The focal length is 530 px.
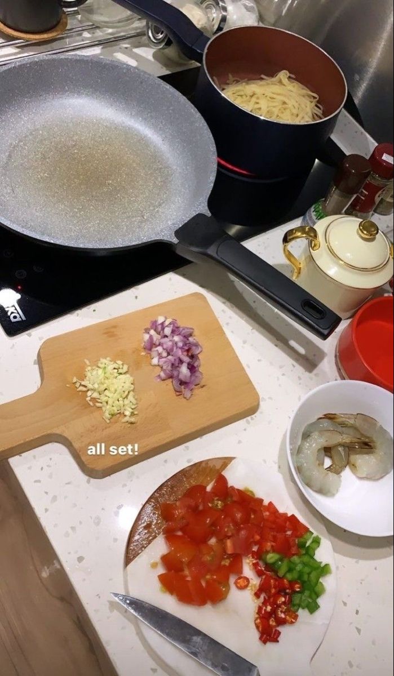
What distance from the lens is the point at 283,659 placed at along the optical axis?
53 cm

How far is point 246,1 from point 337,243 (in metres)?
0.59

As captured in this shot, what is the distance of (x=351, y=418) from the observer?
26.2 inches

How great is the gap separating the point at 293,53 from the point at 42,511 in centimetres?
79

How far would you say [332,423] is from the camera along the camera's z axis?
2.16 feet

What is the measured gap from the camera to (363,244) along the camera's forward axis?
0.68 meters

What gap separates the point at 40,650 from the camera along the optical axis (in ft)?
2.87

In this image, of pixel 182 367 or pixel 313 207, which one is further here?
pixel 313 207

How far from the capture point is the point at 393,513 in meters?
0.62

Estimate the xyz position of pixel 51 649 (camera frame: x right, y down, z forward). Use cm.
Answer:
(-24, 52, 87)

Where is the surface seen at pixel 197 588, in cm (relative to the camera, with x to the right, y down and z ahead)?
(0, 25, 53)

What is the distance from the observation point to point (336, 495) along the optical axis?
0.63 metres

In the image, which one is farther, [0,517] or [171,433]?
[0,517]

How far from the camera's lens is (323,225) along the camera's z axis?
0.71 metres

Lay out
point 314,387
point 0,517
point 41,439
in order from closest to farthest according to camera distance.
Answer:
point 41,439
point 314,387
point 0,517

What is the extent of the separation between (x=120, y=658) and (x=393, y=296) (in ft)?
1.81

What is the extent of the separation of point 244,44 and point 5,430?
2.34ft

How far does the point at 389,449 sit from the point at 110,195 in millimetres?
498

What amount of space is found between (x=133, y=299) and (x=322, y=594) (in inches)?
16.5

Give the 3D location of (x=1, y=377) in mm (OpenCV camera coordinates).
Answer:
(-227, 45, 613)

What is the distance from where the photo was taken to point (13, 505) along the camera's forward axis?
2.90ft

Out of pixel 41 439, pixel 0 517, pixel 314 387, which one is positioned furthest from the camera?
pixel 0 517

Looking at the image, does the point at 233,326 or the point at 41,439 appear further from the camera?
the point at 233,326
